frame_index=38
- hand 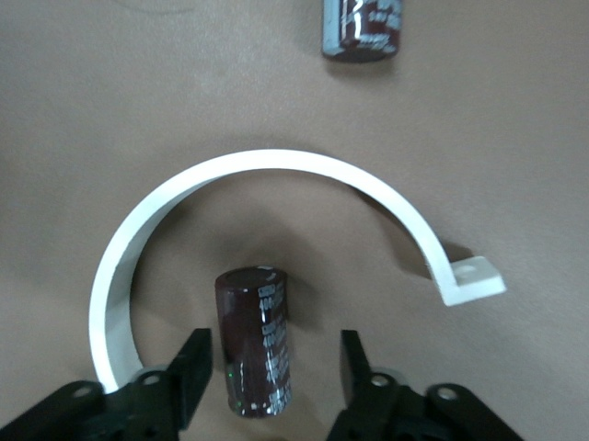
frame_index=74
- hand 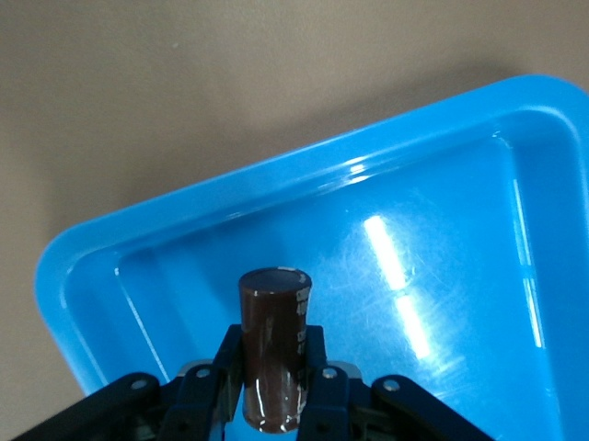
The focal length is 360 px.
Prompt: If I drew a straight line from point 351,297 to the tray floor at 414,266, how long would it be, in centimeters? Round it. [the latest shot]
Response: The 3D distance between point 351,297 and the tray floor at 414,266 comes to 4 centimetres.

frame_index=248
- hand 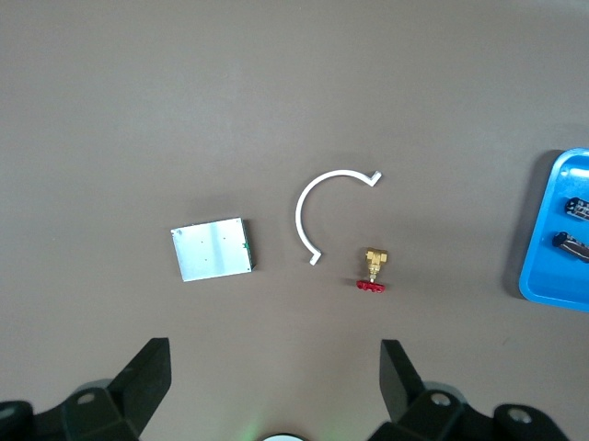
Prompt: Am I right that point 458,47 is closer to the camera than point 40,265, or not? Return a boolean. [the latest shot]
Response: True

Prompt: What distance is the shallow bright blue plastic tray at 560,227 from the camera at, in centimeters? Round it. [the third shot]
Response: The camera is separated from the shallow bright blue plastic tray at 560,227 by 61 centimetres.

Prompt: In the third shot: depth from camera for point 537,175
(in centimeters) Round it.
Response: Relative to the camera, point 537,175 sits at a depth of 60 centimetres.

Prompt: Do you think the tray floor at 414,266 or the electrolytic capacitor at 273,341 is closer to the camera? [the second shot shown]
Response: Between the tray floor at 414,266 and the electrolytic capacitor at 273,341, the lens is nearest to the electrolytic capacitor.

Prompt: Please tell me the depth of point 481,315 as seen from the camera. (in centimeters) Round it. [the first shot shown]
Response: The camera's distance to point 481,315 comes out to 17 centimetres.

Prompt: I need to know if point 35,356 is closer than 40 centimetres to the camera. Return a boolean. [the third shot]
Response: False

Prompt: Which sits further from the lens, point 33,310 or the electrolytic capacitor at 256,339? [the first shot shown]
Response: Of the electrolytic capacitor at 256,339 and point 33,310, the one sitting further away is point 33,310.

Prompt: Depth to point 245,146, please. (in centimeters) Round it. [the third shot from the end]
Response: The distance from the camera to point 245,146 is 16 centimetres.

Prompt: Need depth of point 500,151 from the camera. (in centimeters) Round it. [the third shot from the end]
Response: The range from the camera to point 500,151 is 16 centimetres.

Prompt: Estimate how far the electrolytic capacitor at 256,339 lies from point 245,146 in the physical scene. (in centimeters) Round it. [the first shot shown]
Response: In the real scene, point 245,146 and the electrolytic capacitor at 256,339 are separated by 8 centimetres, point to point.

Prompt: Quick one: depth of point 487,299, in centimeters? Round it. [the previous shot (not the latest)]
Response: Looking through the camera, point 487,299 is about 20 centimetres away.

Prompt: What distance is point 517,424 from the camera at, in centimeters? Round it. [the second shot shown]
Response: The distance from the camera to point 517,424 is 22 centimetres.

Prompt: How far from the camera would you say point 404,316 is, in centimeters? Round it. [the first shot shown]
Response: The camera's distance to point 404,316 comes out to 17 centimetres.

